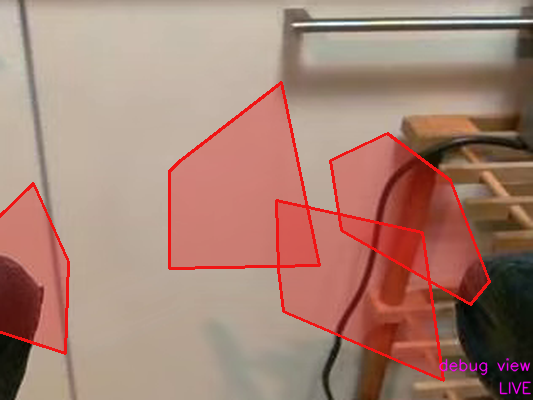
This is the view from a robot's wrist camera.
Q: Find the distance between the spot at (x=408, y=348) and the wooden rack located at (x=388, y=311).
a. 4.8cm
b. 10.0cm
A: a
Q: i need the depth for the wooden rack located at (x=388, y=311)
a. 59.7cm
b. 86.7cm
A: a
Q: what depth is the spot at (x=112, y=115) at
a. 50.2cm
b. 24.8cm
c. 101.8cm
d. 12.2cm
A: a
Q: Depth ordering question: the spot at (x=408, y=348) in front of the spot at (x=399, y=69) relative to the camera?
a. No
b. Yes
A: a
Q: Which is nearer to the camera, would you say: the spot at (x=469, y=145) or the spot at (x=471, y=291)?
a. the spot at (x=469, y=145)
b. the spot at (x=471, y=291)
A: b
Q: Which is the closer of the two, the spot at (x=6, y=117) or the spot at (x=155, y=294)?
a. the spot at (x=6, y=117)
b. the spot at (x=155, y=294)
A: a
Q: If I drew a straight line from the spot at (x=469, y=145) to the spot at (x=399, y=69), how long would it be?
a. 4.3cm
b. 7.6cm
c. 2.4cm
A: b
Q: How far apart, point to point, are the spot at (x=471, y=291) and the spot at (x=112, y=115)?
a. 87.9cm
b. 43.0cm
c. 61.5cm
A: b
